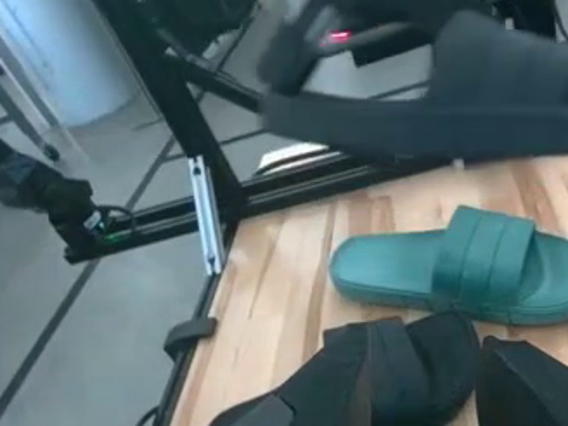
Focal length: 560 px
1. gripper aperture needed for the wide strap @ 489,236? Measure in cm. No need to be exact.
7 cm
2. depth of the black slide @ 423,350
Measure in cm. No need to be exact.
46 cm
